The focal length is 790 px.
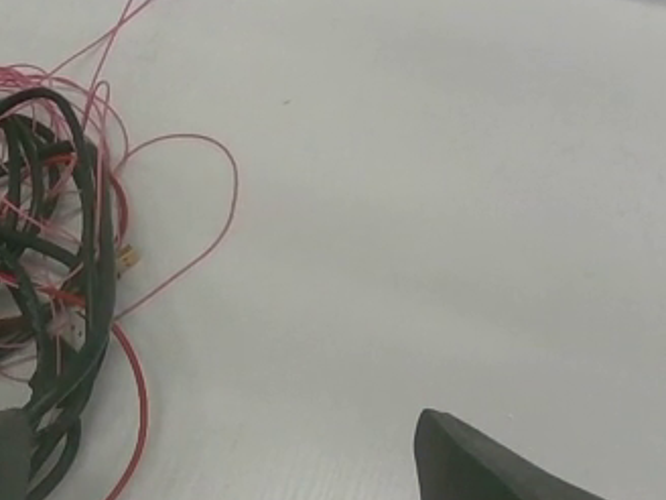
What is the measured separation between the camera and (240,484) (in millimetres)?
331

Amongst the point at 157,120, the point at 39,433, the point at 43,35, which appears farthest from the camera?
the point at 43,35

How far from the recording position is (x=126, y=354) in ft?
1.182

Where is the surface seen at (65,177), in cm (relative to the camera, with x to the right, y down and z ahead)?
(-13.1, -3.6, 38.0)

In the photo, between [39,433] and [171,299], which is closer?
[39,433]

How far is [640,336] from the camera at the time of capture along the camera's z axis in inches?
13.74

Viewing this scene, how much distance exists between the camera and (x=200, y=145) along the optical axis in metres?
0.406

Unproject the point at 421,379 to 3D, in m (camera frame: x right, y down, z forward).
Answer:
(0.037, 0.056, 0.347)

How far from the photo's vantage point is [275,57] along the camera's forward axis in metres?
0.425

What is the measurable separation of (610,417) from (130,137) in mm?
264

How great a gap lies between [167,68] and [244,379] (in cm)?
18.0

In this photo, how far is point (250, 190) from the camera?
0.393 m

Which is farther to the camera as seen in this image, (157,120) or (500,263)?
(157,120)

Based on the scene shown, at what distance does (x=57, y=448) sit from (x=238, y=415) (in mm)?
85

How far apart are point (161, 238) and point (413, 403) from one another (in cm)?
14.5

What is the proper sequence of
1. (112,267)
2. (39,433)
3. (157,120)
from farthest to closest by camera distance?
(157,120), (112,267), (39,433)

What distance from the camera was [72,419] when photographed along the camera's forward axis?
1.087 ft

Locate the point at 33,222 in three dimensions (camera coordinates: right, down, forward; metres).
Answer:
(-0.143, -0.014, 0.368)

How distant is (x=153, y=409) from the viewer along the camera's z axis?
0.348 metres

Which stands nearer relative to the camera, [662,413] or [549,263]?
[662,413]

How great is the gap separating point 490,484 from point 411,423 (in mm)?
233

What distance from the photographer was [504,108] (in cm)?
40.1

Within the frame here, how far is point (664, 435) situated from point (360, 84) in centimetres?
21.4
